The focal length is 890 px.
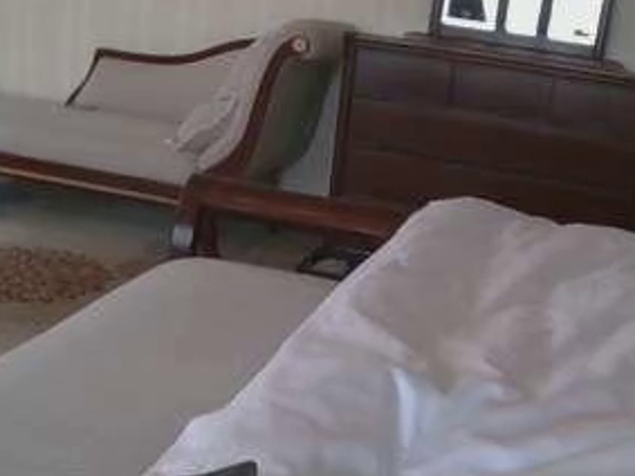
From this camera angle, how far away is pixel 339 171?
10.540ft

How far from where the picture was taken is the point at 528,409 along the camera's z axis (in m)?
0.807

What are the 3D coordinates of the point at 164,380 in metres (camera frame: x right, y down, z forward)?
(-0.204, 0.194, 1.215)

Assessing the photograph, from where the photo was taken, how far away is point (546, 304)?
3.753 feet

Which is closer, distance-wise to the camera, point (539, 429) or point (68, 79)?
point (539, 429)

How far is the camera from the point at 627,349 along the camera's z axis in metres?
0.990

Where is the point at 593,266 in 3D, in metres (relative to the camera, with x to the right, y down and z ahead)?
(0.425, 0.044, 1.325)

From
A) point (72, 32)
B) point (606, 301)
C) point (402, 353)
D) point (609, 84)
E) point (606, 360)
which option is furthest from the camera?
point (72, 32)

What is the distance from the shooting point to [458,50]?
3034 mm

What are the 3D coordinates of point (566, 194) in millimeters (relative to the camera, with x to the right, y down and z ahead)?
(871, -151, 3026)

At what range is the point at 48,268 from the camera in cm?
294.7

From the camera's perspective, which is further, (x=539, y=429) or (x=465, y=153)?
(x=465, y=153)

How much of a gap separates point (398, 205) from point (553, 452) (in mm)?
2427

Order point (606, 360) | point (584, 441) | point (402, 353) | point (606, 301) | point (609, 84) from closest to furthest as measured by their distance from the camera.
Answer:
1. point (584, 441)
2. point (402, 353)
3. point (606, 360)
4. point (606, 301)
5. point (609, 84)

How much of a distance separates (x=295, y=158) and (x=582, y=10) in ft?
4.050

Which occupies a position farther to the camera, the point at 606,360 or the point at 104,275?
the point at 104,275

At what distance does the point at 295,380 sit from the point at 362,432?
0.257ft

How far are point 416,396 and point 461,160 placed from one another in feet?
7.850

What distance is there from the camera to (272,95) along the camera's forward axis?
118.08 inches

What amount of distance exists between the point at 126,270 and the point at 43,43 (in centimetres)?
139.6

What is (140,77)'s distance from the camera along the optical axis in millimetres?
3730

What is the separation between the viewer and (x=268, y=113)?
9.936 ft

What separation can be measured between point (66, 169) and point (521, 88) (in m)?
1.610
